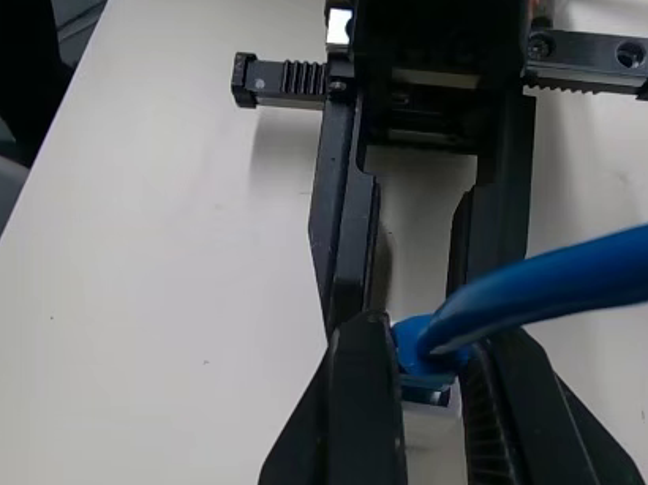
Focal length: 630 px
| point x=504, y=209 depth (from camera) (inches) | 5.1 |
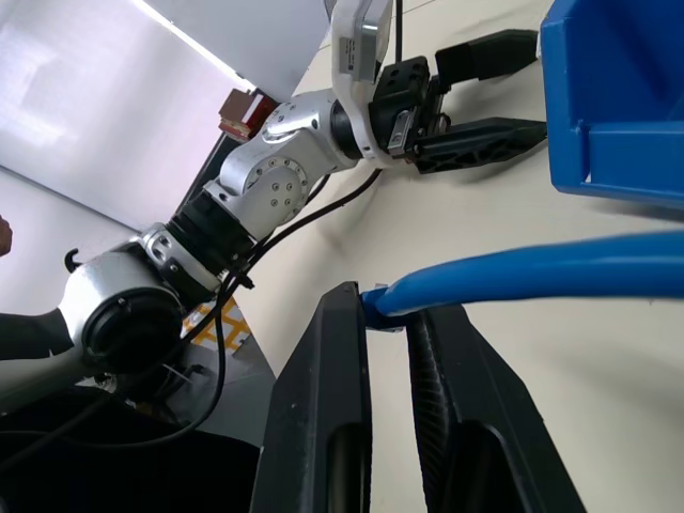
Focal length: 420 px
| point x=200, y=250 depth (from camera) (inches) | 11.9 |
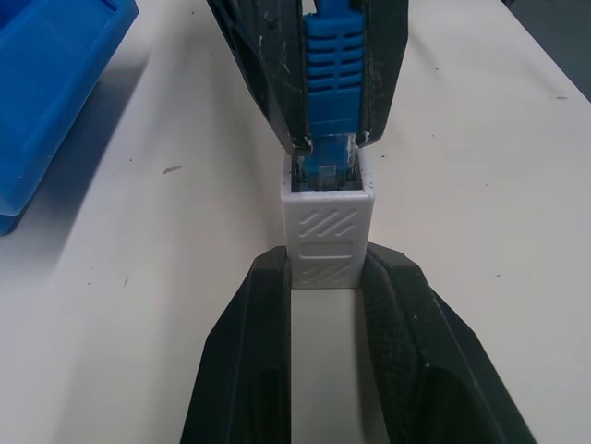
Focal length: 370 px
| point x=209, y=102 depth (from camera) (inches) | 6.4 |
